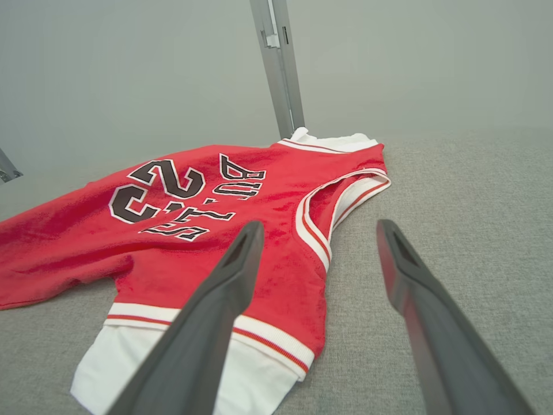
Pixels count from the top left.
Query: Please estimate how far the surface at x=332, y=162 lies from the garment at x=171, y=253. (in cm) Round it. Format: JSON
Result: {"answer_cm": 19}
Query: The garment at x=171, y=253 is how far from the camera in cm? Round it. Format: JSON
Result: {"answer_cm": 26}
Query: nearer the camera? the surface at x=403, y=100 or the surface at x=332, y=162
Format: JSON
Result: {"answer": "surface at x=332, y=162"}
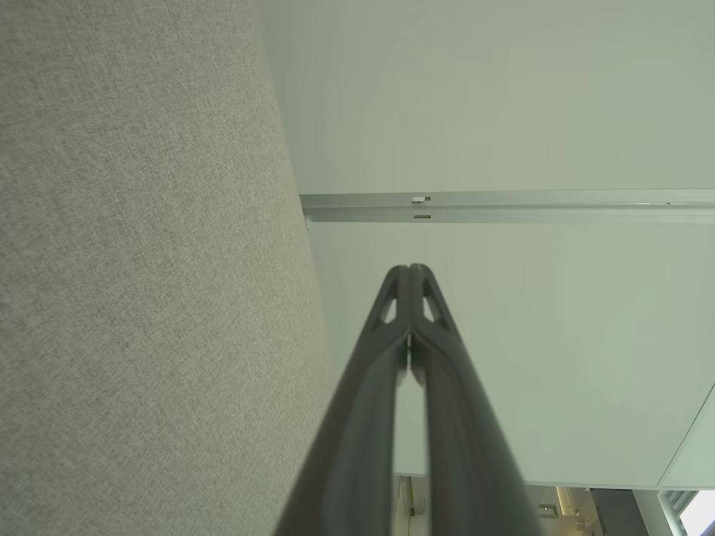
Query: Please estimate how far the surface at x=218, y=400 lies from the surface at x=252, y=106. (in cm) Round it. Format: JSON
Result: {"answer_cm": 22}
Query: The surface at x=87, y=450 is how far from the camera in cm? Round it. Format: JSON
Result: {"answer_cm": 15}
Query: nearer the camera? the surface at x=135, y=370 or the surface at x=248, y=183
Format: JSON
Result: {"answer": "surface at x=135, y=370"}
